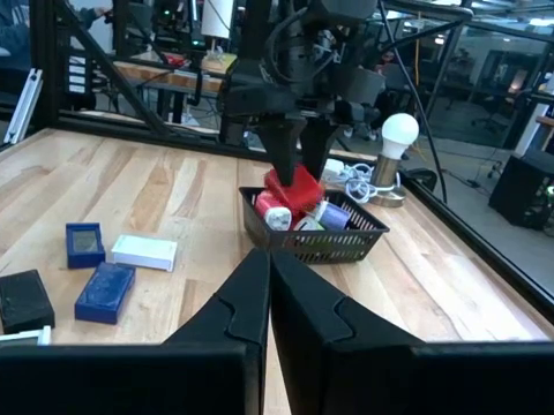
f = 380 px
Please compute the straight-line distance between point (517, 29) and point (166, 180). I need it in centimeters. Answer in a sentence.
The estimated distance from point (166, 180) to point (517, 29) is 477.3 cm.
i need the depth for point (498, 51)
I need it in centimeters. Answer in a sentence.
From where the picture was taken, point (498, 51) is about 418.7 cm away.
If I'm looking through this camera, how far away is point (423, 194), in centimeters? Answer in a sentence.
Seen from the camera, point (423, 194) lies at a depth of 74.5 cm.
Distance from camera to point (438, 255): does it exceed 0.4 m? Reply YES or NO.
YES
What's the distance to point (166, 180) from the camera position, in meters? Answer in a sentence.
The distance between the lens and point (166, 180) is 0.582 m.
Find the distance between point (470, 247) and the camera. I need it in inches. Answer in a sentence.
The camera sees point (470, 247) at a depth of 23.2 in.
